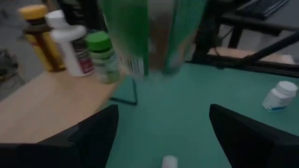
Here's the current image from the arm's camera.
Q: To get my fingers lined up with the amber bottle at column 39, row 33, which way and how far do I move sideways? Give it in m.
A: 0.231 m left, roughly.
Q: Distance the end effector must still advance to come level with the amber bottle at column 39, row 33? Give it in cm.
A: I'd say 21.7 cm.
